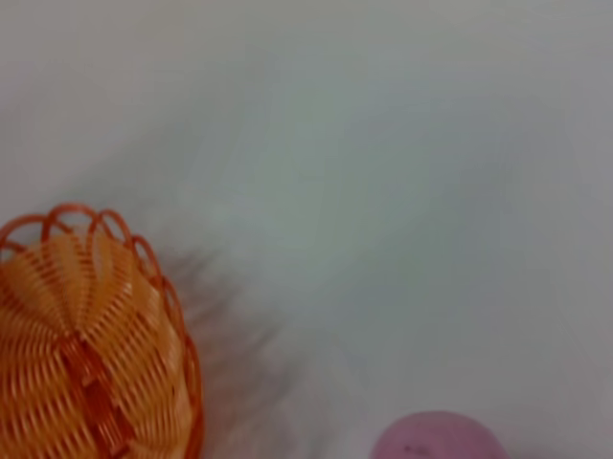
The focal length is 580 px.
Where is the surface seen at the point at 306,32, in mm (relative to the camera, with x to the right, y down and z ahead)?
(-5, -142, 414)

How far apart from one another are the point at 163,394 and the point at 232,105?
0.666 ft

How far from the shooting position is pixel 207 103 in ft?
1.31

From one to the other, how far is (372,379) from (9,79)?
407mm

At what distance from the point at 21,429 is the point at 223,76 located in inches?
10.08

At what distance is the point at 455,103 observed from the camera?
0.34 m

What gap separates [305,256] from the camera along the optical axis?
0.31 metres

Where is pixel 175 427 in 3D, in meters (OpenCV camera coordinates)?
(-0.060, 0.086, 0.254)

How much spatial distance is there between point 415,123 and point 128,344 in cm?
19.8

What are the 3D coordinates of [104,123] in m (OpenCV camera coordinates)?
(-0.149, -0.077, 0.418)

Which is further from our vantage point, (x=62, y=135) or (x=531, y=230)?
(x=62, y=135)

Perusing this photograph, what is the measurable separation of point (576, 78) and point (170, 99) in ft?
0.86

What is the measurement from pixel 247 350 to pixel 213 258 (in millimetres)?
62

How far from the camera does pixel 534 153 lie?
30.3 cm

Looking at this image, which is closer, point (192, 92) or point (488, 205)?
point (488, 205)

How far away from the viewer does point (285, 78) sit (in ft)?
1.28

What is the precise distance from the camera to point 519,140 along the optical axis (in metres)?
0.31

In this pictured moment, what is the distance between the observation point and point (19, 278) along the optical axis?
309mm

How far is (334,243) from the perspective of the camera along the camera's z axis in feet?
1.00

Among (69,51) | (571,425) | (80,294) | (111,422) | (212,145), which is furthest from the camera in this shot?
(69,51)

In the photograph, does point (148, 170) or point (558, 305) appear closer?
point (558, 305)

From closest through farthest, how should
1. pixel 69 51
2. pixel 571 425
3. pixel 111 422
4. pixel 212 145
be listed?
1. pixel 571 425
2. pixel 111 422
3. pixel 212 145
4. pixel 69 51

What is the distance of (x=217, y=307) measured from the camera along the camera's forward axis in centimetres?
30.4
